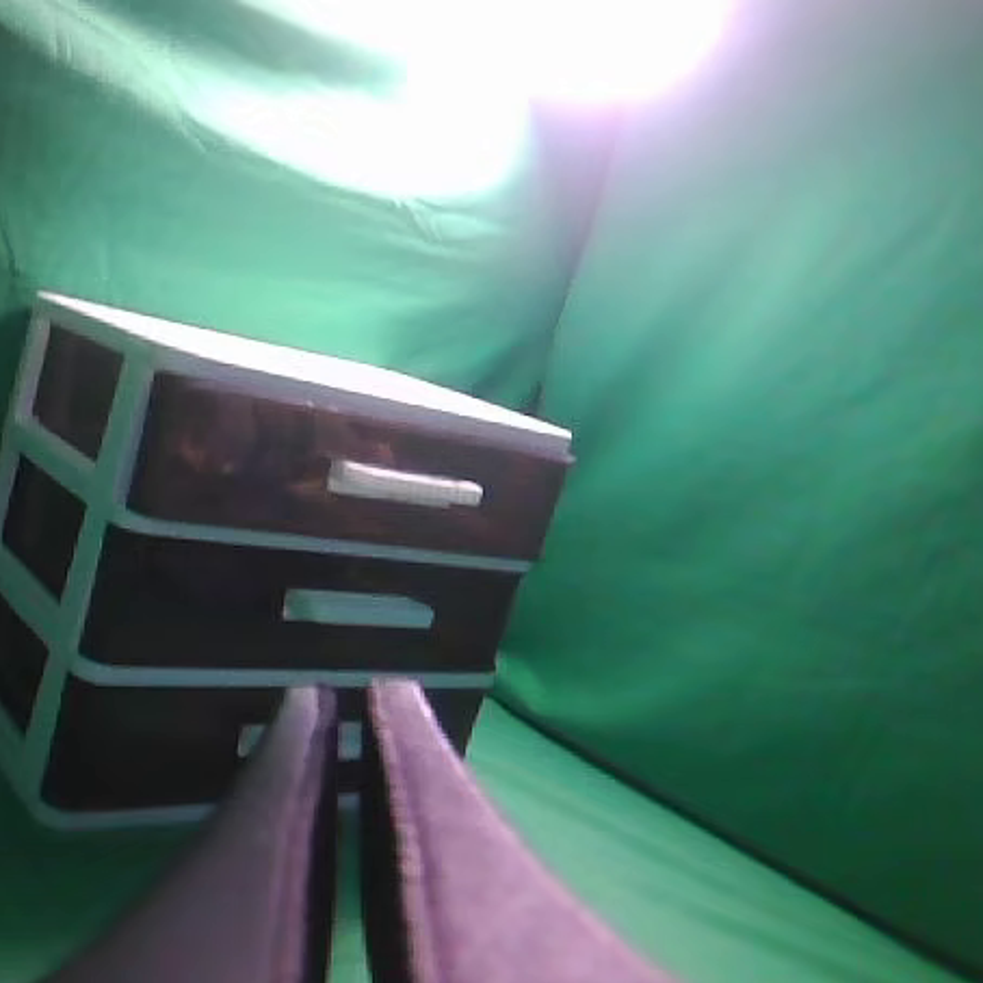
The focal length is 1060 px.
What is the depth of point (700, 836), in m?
0.851
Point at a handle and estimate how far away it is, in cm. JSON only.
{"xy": [349, 477], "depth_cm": 62.7}
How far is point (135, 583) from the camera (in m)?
0.595
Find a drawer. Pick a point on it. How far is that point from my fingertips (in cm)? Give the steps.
Where the fingertips would meet: pixel (357, 765), depth ≈ 12.0 cm
Drawer: pixel (176, 600), depth ≈ 61.1 cm
Ahead = object depth - fingertip depth = 61.1 - 12.0 = 49.1 cm
Right of the fingertips ≈ -9.5 cm
Down from the fingertips ≈ 3.5 cm
Distance = √(ahead² + right² + down²) = √(49.1² + (-9.5)² + 3.5²) = 50.1 cm
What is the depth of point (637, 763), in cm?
91.5
